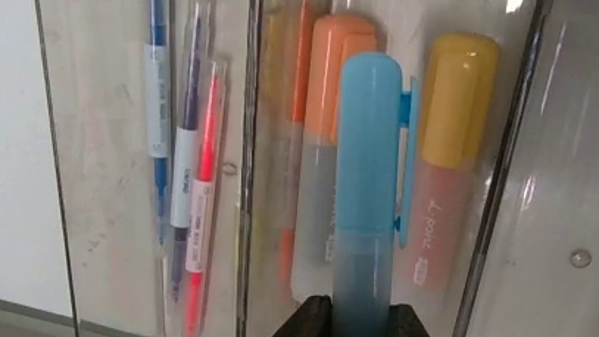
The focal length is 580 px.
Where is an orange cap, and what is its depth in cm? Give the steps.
Location: (462, 61)
Edge pixels: (442, 167), (468, 34)
Span in the image = √((468 - 442)² + (167 - 34)²) = 136 px
True span ≈ 4.7 cm
Distance = focal length · true span / span in the image = 580 · 4.7 / 136 = 20.0 cm
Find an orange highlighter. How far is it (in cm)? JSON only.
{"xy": [342, 34], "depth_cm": 20.8}
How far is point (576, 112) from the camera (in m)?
0.212
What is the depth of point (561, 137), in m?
0.217
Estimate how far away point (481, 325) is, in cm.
26.0
